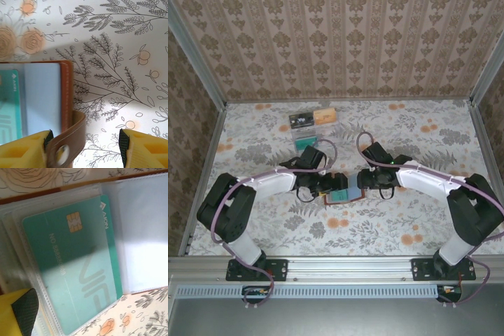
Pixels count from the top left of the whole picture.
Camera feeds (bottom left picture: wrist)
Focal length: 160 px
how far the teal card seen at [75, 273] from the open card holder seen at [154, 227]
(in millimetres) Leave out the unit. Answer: 69
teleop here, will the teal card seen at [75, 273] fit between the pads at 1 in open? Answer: No
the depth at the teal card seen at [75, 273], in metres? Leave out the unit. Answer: 0.105
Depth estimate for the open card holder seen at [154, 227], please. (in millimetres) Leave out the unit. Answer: 126
